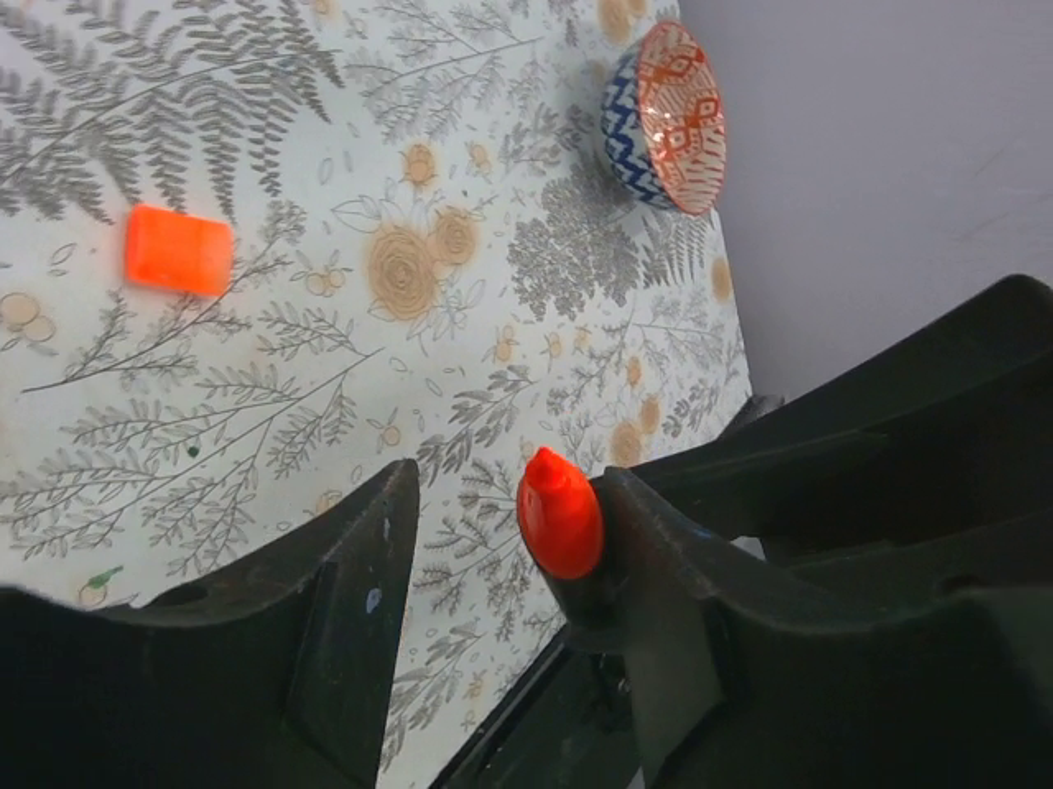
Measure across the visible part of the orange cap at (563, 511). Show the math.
Real size ≈ 1.6 cm
Edges: (518, 523), (598, 503)
Size in pixels = √((598 − 518)² + (523 − 503)²) = 82 px
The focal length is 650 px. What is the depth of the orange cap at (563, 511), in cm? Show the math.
Depth = focal length × real size / size in pixels = 650 × 1.6 / 82 = 12.7 cm
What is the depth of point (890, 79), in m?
0.499
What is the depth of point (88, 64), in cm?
20.9
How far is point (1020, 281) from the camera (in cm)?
14.1
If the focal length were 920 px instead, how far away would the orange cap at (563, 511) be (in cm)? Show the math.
Depth = focal length × real size / size in pixels = 920 × 1.6 / 82 = 18.0 cm
